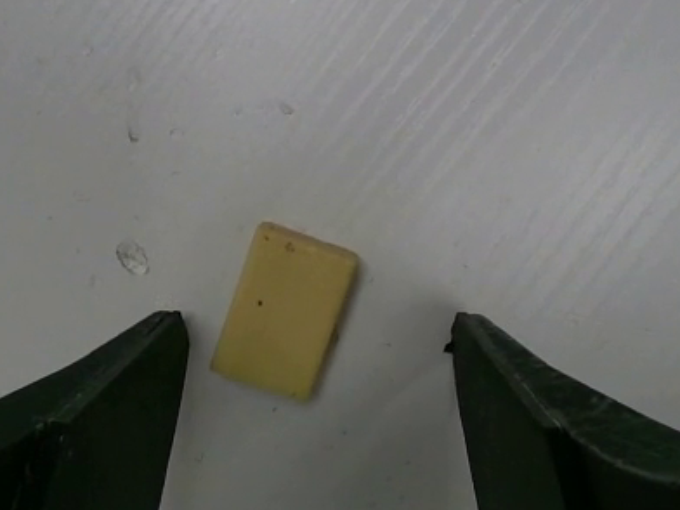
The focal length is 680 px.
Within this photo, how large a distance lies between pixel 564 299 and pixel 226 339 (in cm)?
7.3

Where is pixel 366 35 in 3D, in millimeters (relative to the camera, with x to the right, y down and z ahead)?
(5, -45, 139)

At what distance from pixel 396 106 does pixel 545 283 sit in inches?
1.96

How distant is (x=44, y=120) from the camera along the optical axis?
144 millimetres

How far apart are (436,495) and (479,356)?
4.9 cm

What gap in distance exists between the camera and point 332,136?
0.142 metres

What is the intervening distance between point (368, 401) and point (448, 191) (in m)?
0.050

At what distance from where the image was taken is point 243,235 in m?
0.147

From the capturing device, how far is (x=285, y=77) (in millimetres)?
141

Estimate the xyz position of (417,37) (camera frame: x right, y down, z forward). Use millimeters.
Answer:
(16, -45, 139)

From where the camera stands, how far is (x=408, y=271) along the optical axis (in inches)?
5.79

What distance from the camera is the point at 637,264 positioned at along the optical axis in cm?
14.5

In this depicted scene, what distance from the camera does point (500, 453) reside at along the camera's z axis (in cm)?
10.8

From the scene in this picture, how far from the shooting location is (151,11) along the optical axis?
13.9cm

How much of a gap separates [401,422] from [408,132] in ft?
0.211

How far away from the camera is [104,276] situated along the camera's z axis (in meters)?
0.149

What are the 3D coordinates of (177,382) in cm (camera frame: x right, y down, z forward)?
(-3.4, 2.7, 14.4)
